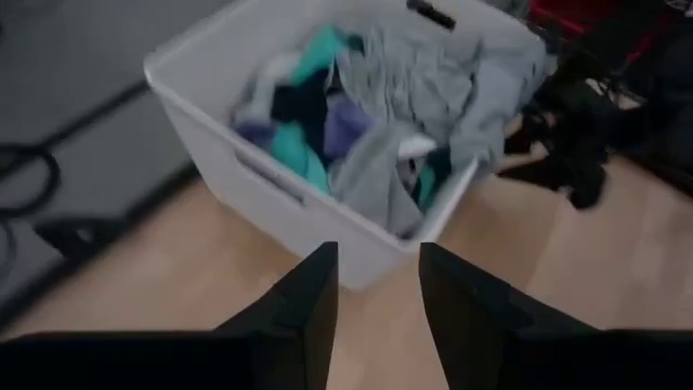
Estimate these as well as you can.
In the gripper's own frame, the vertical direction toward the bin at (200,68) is up.
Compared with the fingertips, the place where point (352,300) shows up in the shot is lower.
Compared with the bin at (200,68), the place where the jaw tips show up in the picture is lower.
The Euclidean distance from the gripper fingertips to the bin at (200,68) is 34 centimeters.
